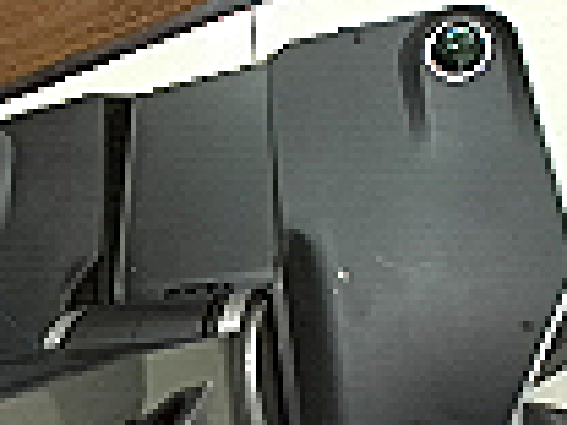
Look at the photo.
please estimate depth for the point at (542, 378)
Answer: That's 38.1 centimeters.
For this image, determine the depth of the point at (482, 416).
Answer: 38.0 centimeters from the camera.
What's the distance between the point at (542, 378) and the point at (139, 389)?
Answer: About 30.7 centimeters apart.
What's the depth to the point at (264, 62)?
Answer: I'd estimate 50.2 centimeters.
Can you tell me whether the point at (89, 405) or the point at (357, 416) is closer to the camera?
Answer: The point at (89, 405) is the nearer one.
Please tell me the depth of the point at (139, 389) as seen from the camera.
Answer: It's about 23.7 centimeters away.
Give an estimate of the distance between the point at (89, 405) and the point at (264, 62).
Answer: The distance is about 38.2 centimeters.
